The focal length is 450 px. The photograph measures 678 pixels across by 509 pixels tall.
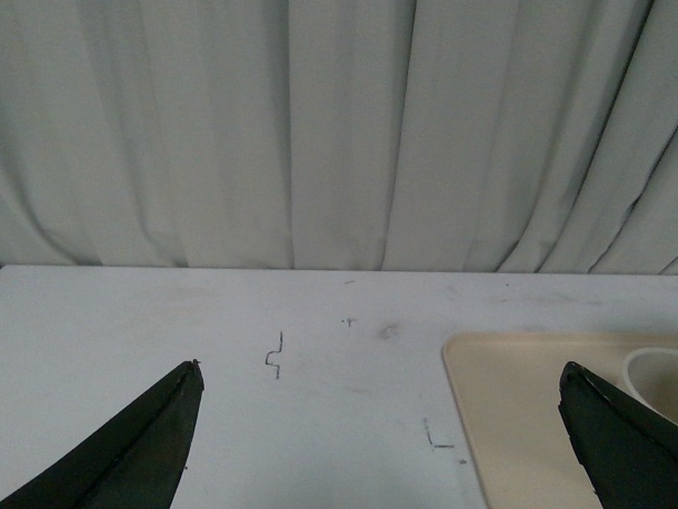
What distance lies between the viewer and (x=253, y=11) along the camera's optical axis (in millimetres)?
419

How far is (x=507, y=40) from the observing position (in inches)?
16.86

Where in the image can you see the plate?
(521, 413)

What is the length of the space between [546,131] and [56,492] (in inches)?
21.11

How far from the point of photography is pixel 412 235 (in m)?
0.567

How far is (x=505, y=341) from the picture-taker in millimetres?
486

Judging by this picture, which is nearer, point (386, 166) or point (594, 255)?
point (386, 166)

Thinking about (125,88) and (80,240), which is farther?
(80,240)

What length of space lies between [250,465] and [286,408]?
63mm

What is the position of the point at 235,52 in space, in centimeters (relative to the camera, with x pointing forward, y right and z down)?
(43.7, -10.2, -19.8)

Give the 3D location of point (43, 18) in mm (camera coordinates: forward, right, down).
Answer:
(414, -277, -222)

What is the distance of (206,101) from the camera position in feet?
1.509

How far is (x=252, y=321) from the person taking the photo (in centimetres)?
50.9

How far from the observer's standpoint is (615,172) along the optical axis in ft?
1.678

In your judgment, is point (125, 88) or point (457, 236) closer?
point (125, 88)

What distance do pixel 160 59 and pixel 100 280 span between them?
0.981 feet

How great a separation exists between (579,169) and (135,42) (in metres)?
0.503

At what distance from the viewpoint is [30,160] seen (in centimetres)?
50.8
